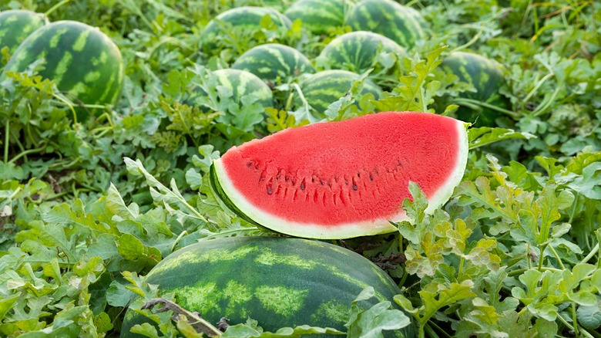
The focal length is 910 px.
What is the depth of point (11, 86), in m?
1.641
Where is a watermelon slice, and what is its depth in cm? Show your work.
Location: (343, 174)
Edge pixels: (218, 193), (465, 153)
Size in the image = sqrt((465 - 218)^2 + (193 - 153)^2) = 250 px
Physical size: about 32.0 cm
Distance = focal length * physical size / size in the image = 910 * 32.0 / 250 = 116.5 cm
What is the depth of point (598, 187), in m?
1.252
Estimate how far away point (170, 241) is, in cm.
119.9
